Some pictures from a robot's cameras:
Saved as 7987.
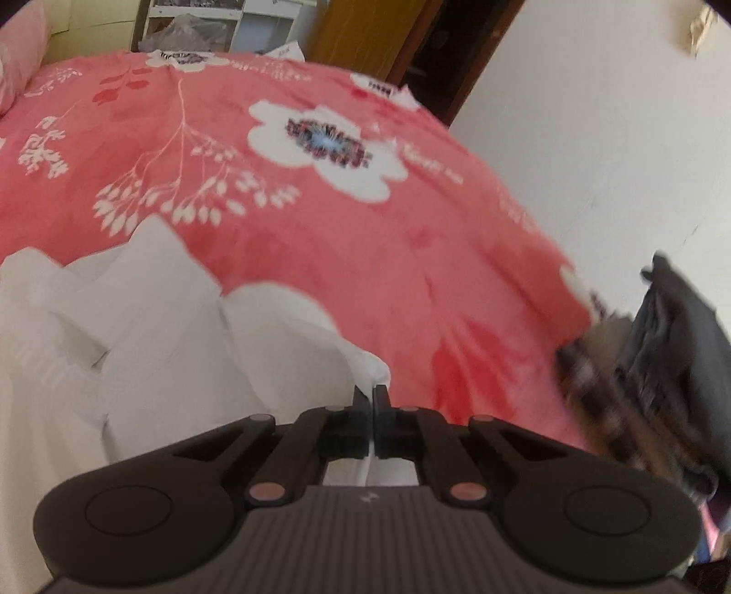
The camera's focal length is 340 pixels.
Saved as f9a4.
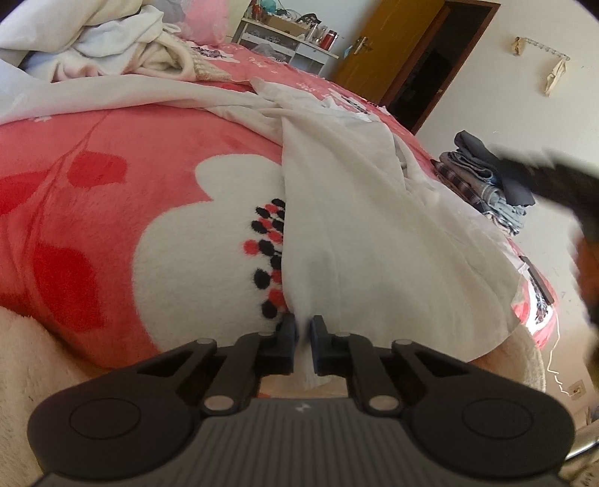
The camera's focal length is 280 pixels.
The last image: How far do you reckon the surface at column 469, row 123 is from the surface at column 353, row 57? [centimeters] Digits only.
115.9

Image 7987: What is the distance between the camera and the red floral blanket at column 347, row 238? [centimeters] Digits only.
29.3

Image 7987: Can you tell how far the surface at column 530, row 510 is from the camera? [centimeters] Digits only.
5.2

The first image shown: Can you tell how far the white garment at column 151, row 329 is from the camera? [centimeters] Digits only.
16.1

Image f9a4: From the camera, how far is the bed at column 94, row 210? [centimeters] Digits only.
12.5

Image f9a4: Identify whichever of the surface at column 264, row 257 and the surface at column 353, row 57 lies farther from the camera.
surface at column 353, row 57

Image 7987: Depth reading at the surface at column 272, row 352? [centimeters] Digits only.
17.6

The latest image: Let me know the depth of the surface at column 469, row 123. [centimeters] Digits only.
162.3

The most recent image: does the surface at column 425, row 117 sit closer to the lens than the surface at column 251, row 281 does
no

